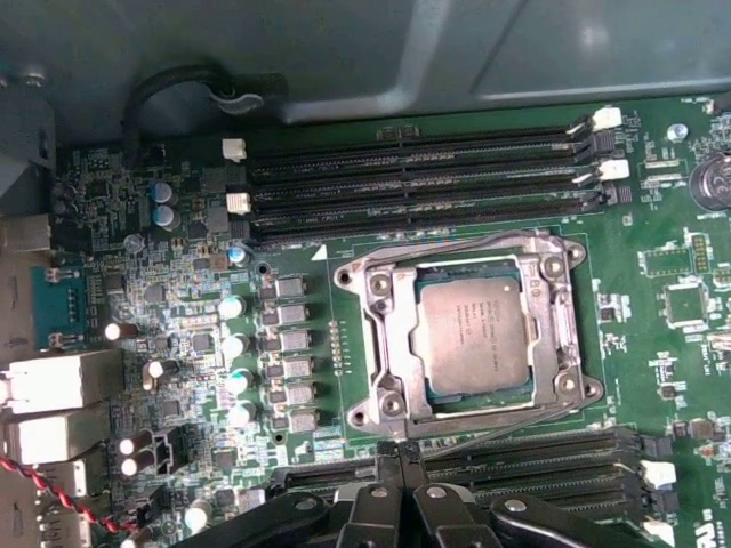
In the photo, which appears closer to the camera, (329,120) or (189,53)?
(189,53)

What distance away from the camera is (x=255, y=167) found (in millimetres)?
179

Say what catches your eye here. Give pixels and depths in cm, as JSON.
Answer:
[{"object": "cpu cover", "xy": [555, 308], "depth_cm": 17.8}]

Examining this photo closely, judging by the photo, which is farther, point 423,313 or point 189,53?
point 423,313

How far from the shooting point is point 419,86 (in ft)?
0.552

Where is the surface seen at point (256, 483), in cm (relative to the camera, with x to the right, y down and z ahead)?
(-4.3, 7.9, 17.5)

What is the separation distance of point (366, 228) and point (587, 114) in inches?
3.82

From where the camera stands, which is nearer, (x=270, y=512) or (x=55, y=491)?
(x=270, y=512)

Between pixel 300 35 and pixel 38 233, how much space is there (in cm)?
11.0

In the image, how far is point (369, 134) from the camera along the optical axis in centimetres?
18.4

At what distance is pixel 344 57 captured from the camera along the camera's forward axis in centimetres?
14.7

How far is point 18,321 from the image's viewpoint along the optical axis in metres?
0.157

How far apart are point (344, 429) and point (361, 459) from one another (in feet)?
0.043

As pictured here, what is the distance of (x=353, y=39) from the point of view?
0.138 m

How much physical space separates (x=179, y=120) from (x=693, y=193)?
0.693 feet

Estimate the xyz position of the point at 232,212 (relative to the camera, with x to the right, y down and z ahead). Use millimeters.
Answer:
(-49, -25, 167)

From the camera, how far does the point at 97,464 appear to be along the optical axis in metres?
0.166

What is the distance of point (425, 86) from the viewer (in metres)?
0.168
